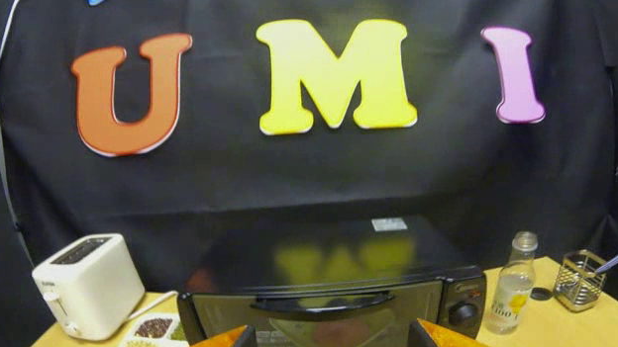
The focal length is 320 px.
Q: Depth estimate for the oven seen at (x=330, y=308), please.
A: 0.261 m
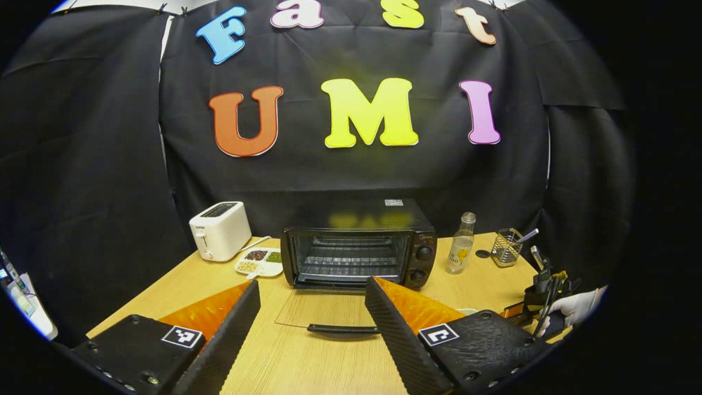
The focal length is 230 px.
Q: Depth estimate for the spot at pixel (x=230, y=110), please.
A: 0.705 m
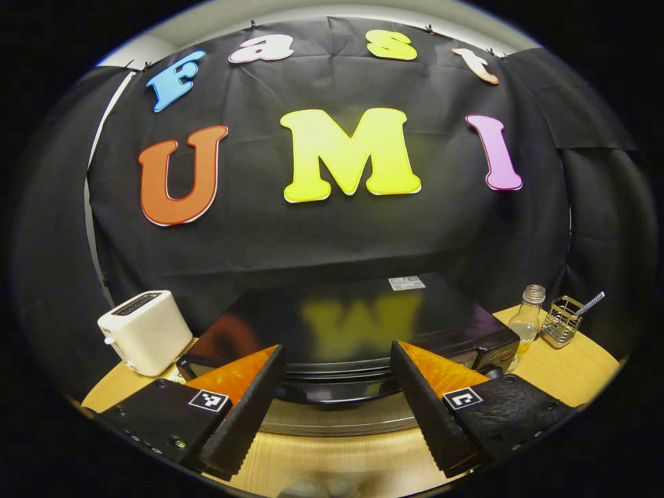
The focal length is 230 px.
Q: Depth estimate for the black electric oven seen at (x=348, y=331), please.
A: 0.196 m
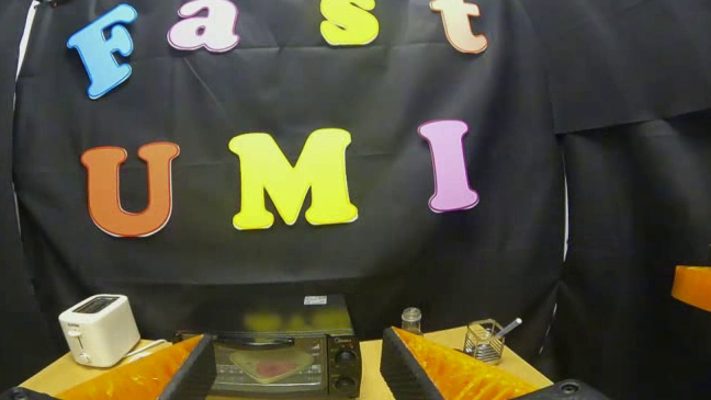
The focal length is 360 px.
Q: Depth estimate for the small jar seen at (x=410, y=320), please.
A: 0.649 m
